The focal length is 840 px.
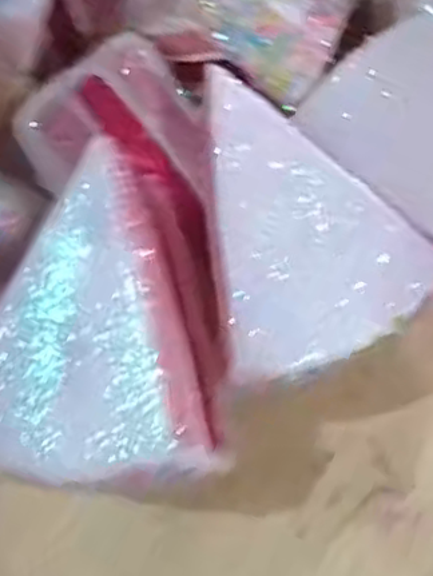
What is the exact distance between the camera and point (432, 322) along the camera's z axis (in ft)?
0.91

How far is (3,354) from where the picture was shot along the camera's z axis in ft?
0.72

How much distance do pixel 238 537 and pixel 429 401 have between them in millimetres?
72

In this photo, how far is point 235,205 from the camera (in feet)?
0.75

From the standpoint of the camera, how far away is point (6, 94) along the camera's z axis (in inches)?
10.67

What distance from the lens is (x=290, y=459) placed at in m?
0.26

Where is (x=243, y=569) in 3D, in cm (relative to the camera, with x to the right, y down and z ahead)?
(0.8, 7.8, 24.0)

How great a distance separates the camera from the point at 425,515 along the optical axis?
24.3 cm

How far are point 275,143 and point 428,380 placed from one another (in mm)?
92

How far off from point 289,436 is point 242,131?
94 mm

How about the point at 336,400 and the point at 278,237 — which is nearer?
the point at 278,237

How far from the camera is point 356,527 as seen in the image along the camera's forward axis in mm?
244

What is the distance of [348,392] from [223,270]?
0.07 meters

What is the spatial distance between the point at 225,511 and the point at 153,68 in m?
0.14

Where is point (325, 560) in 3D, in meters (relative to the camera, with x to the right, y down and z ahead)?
(0.031, 0.076, 0.240)

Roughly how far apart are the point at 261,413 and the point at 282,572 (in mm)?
47

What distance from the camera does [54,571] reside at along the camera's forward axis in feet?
0.81

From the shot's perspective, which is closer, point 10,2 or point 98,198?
point 98,198

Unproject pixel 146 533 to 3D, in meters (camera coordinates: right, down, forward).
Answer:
(-0.020, 0.070, 0.247)

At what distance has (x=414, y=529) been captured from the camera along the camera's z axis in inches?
9.49

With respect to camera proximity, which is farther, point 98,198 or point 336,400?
point 336,400
